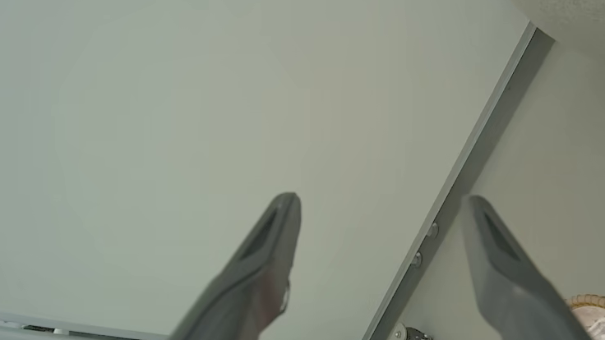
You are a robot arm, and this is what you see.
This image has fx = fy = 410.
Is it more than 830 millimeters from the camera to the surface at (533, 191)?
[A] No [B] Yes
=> A
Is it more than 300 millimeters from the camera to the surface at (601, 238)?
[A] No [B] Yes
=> B
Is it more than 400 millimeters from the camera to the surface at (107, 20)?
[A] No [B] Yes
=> B
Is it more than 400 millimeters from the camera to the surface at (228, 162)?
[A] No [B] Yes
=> B
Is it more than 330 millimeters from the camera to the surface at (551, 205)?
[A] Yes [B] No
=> A
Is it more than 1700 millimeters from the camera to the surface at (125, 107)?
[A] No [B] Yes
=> A
